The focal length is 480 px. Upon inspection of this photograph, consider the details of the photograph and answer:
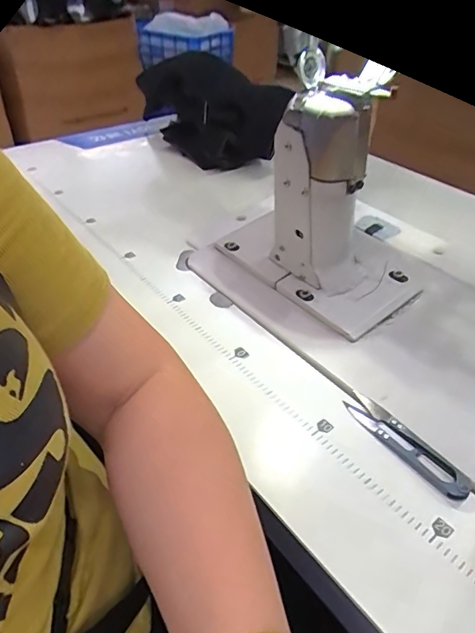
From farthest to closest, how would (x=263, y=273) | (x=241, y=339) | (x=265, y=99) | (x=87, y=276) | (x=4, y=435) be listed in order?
(x=265, y=99) → (x=263, y=273) → (x=241, y=339) → (x=87, y=276) → (x=4, y=435)

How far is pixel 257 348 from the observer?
416 mm

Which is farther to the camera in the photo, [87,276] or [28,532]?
[87,276]

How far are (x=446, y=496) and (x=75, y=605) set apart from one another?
247 mm

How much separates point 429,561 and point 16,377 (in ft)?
0.835

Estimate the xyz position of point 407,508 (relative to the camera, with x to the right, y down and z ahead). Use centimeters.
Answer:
(10.8, 12.2, 30.3)

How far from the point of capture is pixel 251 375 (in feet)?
1.286

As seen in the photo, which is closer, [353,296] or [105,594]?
[105,594]

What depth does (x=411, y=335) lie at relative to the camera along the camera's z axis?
41.5 cm

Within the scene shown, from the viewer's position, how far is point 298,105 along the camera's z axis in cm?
35.2

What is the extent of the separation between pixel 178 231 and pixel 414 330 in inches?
12.06

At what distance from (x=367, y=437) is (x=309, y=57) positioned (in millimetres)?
282

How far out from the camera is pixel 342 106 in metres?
0.336

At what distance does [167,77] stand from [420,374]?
610 millimetres

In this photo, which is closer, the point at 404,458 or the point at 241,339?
the point at 404,458

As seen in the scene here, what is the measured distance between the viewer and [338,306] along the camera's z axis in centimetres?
43.4

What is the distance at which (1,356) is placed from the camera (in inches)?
7.23

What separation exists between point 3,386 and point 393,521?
24.5 centimetres

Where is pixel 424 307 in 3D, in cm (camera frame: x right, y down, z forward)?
(17.2, -0.8, 43.6)

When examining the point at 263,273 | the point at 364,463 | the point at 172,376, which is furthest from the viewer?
the point at 263,273

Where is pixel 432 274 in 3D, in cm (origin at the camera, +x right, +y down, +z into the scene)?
(19.0, -4.1, 46.2)

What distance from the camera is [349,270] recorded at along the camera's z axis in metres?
0.458

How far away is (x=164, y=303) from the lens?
0.466 meters
